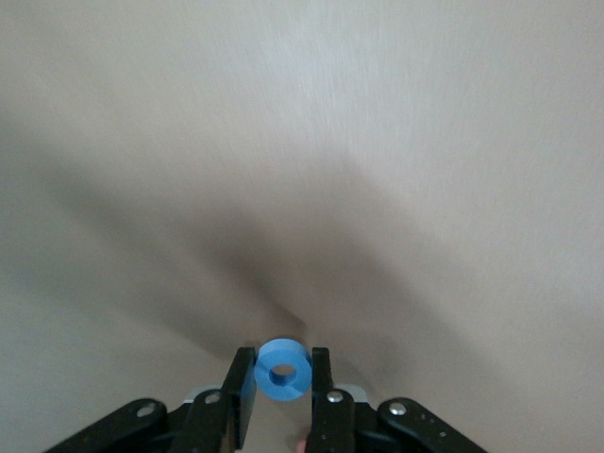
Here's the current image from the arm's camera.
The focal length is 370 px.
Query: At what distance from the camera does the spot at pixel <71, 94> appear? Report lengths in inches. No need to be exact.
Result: 6in
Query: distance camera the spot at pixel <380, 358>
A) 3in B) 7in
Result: B
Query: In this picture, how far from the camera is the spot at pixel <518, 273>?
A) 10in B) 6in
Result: B
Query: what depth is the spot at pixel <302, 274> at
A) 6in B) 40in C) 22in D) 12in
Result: A
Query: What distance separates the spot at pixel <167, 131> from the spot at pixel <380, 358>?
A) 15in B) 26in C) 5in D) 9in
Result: C
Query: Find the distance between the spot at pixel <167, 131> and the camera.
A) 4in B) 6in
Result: B
